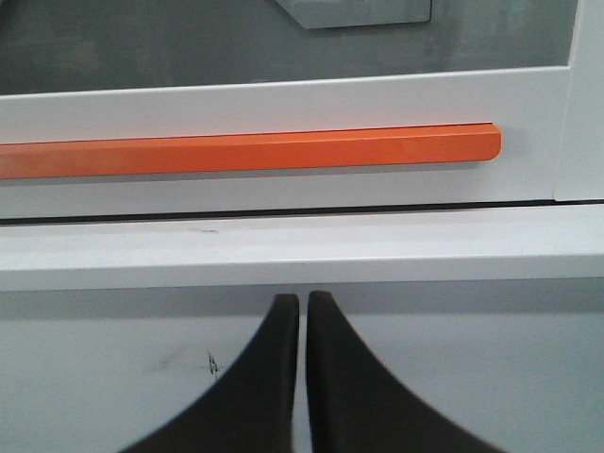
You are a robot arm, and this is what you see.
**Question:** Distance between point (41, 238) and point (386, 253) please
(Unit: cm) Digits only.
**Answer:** 27.0

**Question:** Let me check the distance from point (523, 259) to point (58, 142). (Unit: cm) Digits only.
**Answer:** 36.2

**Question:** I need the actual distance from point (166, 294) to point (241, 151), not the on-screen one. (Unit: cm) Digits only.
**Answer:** 12.6

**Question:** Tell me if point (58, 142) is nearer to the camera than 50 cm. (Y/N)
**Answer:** Y.

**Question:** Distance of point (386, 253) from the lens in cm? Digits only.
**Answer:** 34.0

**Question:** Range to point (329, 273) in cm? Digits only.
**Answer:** 34.1

